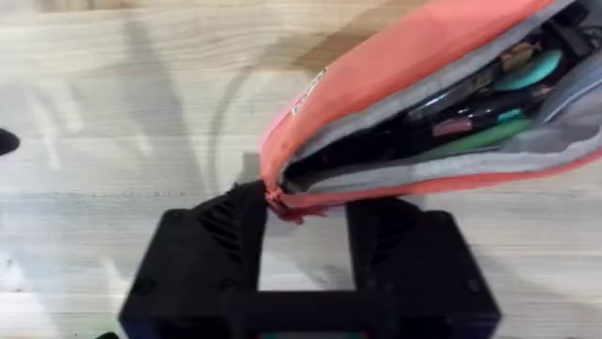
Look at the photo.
3D distance between the point at (413,37) and the point at (214,20): 13.7 centimetres
3D distance between the point at (17,228) and the point at (84,97): 13.4 centimetres
3D distance between the point at (169,90) and the point at (519,129): 23.5 centimetres
closest to lens, the point at (214,20) or the point at (413,37): The point at (413,37)
more remote of the point at (509,270) and the point at (519,129): The point at (509,270)
